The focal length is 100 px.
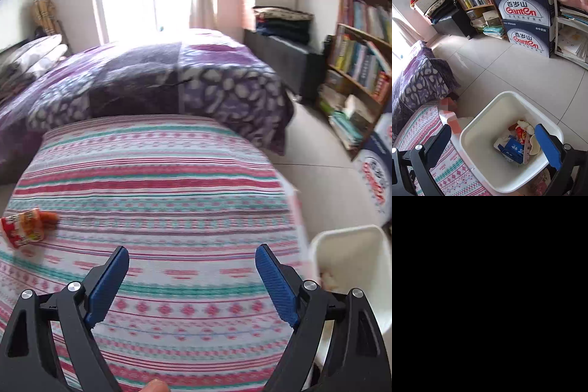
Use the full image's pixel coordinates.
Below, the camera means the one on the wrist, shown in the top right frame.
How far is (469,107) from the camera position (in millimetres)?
653

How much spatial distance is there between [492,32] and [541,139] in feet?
2.925

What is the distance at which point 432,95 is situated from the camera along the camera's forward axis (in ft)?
1.669

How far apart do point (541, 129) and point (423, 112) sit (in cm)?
49.9

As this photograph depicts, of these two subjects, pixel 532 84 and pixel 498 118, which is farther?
pixel 532 84

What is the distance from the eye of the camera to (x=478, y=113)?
614 mm

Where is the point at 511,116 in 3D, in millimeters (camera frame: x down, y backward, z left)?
(73, -400, -85)

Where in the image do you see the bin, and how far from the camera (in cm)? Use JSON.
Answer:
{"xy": [476, 135], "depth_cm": 32.4}

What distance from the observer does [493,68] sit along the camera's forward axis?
722 mm

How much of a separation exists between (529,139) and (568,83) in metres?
0.391

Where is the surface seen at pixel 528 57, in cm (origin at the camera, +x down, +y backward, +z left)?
(-27.8, -64.6, -26.5)

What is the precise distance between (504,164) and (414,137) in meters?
0.422

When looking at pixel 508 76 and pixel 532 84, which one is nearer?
pixel 532 84

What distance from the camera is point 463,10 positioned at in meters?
0.771

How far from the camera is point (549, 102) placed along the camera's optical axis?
47.8 cm

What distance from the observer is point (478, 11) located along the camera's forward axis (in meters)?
0.736

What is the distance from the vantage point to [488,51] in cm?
83.8

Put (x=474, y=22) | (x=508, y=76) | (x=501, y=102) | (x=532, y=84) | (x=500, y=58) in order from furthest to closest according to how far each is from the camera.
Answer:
(x=474, y=22) > (x=500, y=58) > (x=508, y=76) > (x=532, y=84) > (x=501, y=102)
